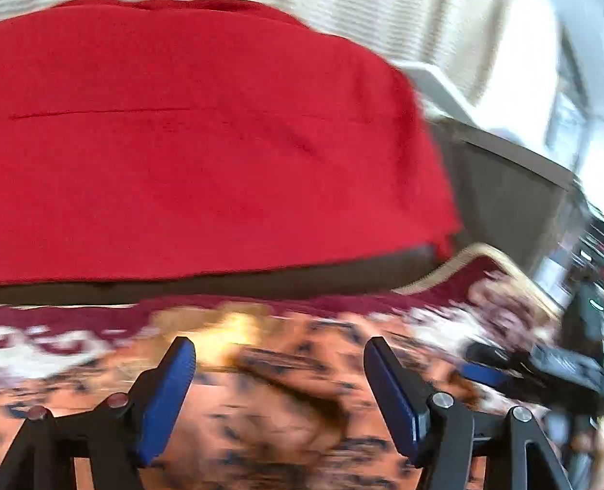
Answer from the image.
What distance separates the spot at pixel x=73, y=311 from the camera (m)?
0.298 m
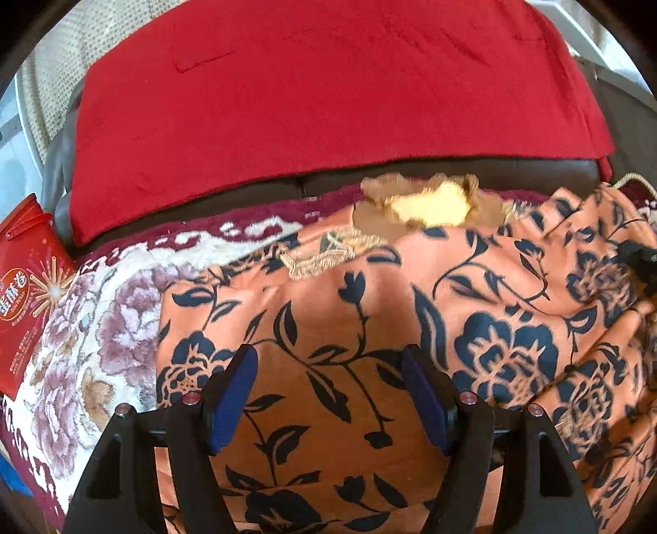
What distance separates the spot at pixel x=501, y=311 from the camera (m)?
0.120 m
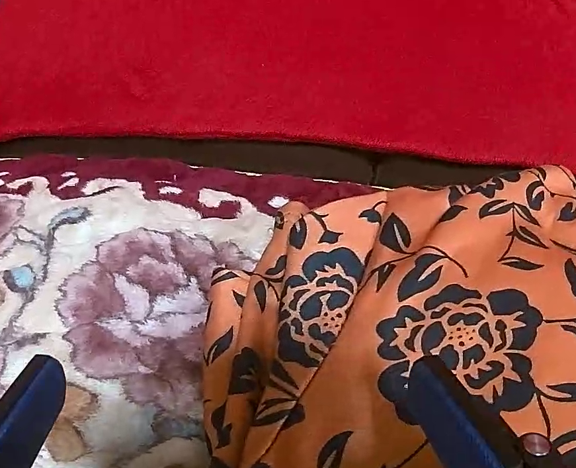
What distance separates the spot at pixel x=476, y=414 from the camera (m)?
0.081 m
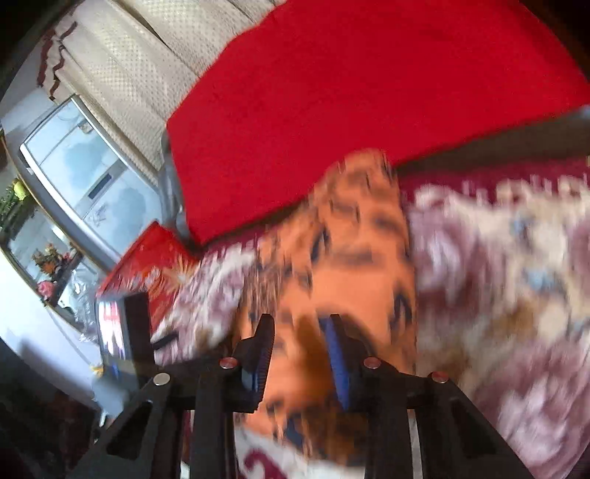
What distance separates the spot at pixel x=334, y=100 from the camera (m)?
0.334 m
